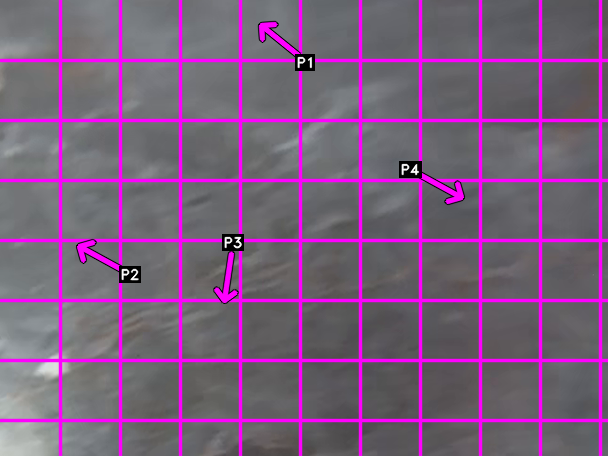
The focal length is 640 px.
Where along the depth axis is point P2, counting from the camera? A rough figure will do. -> 9 cm
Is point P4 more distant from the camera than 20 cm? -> no
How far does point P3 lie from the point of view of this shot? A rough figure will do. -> 9 cm
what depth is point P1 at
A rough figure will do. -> 9 cm
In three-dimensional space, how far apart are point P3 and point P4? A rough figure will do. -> 4 cm
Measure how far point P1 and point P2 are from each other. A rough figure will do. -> 4 cm
